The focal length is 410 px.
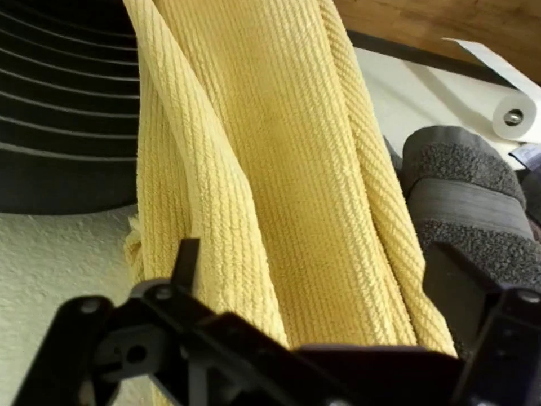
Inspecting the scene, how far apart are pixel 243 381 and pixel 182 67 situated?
0.258 m

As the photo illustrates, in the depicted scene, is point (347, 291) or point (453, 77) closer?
point (347, 291)

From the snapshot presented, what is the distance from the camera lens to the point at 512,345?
0.093 meters

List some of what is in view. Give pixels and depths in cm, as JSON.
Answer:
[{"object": "ribbed mustard-yellow towel", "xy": [284, 169], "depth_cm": 31.6}]

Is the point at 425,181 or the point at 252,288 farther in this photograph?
the point at 425,181

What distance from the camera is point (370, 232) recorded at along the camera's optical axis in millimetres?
289

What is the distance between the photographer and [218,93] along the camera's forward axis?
13.04 inches

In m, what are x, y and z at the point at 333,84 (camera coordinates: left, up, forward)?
(-0.046, 0.088, 0.311)

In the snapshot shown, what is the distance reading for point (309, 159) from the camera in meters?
0.305

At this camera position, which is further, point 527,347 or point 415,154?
point 415,154

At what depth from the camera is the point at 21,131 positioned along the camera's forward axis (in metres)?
0.337

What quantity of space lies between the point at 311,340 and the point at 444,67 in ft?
4.248

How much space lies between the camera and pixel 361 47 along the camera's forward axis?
120.4cm

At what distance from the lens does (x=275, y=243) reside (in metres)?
0.315

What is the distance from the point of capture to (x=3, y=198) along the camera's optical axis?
1.000 feet

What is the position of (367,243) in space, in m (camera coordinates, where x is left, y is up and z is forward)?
(-0.065, -0.027, 0.285)

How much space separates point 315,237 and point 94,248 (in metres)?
0.244

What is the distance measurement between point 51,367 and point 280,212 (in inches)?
9.44
